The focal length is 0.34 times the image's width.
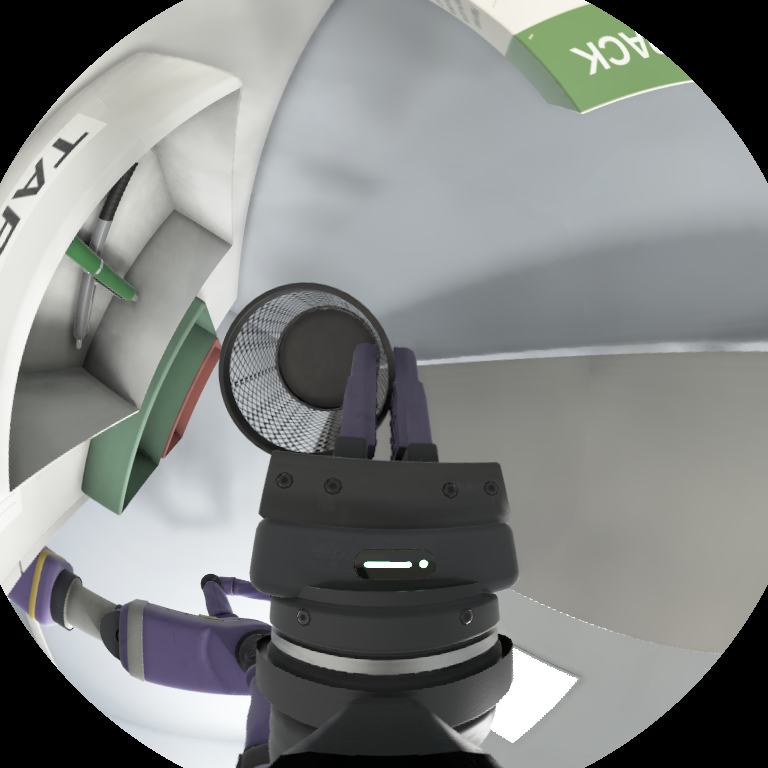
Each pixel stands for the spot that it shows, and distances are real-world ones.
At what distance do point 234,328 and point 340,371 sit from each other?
108mm

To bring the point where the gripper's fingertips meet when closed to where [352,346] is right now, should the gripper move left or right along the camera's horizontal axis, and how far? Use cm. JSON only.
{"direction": "left", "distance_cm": 2.4}

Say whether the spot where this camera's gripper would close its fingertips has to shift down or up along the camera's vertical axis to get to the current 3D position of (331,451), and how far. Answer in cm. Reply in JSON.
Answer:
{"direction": "down", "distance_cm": 4.5}

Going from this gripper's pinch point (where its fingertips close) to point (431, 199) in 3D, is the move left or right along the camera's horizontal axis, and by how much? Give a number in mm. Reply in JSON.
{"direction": "right", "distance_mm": 43}

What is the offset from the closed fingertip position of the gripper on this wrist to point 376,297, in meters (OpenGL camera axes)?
(-0.012, 0.123, -0.266)

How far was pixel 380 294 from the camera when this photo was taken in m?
0.383

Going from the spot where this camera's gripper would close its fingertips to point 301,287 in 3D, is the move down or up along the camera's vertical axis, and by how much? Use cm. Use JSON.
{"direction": "up", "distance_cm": 2.8}

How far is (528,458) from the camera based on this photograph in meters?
0.264

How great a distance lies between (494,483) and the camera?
0.068 metres

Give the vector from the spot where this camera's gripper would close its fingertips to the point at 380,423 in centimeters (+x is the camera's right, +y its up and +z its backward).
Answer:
(-0.1, -3.0, 1.5)

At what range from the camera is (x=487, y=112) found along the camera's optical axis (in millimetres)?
97

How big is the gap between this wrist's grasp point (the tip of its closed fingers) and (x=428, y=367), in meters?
0.391

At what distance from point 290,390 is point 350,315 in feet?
0.248

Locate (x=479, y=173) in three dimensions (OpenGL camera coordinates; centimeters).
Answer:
(7.5, 16.6, -14.9)

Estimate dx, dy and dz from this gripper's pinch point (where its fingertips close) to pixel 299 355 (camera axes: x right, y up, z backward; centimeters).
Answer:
(-6.6, 1.0, -6.8)

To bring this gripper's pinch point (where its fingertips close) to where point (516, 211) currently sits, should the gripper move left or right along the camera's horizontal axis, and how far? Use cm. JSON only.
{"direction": "right", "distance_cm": 11.1}

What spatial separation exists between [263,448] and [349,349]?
0.110 m

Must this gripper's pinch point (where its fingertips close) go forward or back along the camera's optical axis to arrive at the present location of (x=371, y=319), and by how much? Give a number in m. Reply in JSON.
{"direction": "back", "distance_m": 0.024}

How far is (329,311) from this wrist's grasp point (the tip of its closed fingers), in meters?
0.088

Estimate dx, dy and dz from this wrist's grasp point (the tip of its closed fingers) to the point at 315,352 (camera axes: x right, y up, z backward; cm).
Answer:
(-5.3, 1.2, -6.9)
